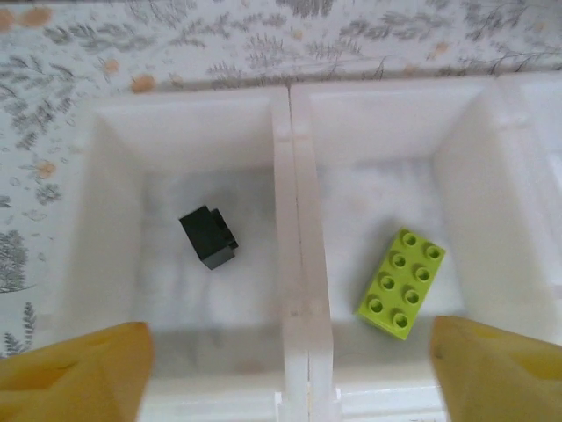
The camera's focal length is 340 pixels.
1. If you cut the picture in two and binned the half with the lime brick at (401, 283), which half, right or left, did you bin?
Right.
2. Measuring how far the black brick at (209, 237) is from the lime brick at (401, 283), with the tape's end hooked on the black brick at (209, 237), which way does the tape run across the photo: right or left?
Right.
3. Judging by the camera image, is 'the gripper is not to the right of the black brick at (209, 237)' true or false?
False.
